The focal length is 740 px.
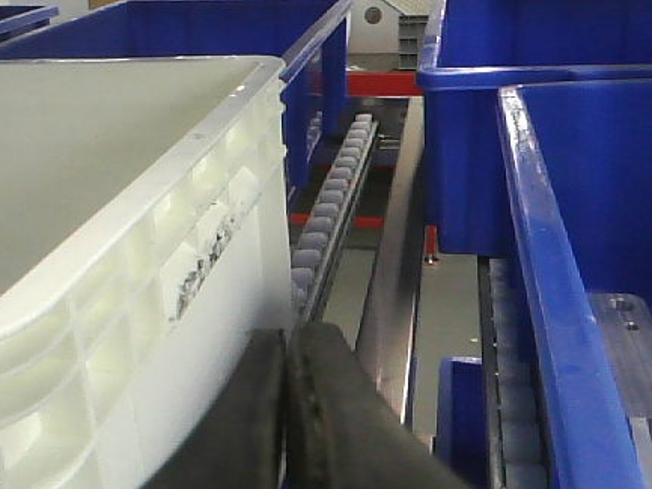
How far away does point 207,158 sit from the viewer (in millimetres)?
284

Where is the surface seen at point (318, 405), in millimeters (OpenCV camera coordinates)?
(-1, 20, 97)

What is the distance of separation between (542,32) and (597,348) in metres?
0.817

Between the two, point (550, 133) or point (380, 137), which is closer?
point (550, 133)

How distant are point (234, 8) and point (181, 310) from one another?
0.789m

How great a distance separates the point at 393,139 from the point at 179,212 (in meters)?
0.852

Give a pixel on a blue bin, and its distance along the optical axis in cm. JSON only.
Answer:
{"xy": [622, 235], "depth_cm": 59.8}

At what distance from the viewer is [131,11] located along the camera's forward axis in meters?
1.012

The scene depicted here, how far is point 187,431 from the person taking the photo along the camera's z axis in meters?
0.293

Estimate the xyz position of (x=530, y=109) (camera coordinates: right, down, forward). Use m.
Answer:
(0.156, -0.104, 0.572)

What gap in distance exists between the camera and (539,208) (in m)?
0.371

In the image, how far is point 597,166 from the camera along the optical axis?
22.89 inches

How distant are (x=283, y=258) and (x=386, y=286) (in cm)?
20.4

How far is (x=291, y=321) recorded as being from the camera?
434mm

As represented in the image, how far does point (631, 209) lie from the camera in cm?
59.0

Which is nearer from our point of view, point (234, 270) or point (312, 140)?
point (234, 270)

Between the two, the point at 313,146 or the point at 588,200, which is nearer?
the point at 588,200

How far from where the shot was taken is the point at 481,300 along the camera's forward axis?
0.652 m
